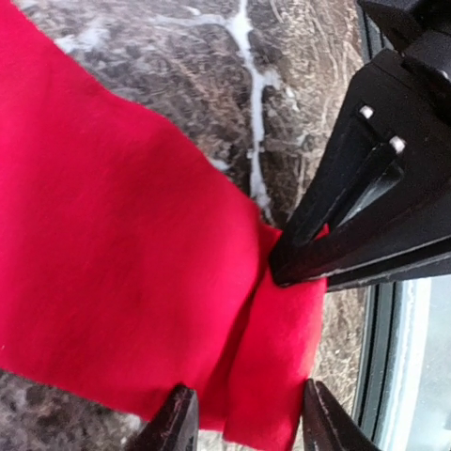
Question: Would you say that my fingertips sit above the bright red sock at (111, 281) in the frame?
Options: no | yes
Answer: no

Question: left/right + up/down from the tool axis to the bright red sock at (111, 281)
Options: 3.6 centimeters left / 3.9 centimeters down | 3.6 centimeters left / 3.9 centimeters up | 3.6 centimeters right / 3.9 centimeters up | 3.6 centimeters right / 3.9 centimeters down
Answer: 3.6 centimeters left / 3.9 centimeters up

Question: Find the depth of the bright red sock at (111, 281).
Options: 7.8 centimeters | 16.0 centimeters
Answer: 7.8 centimeters

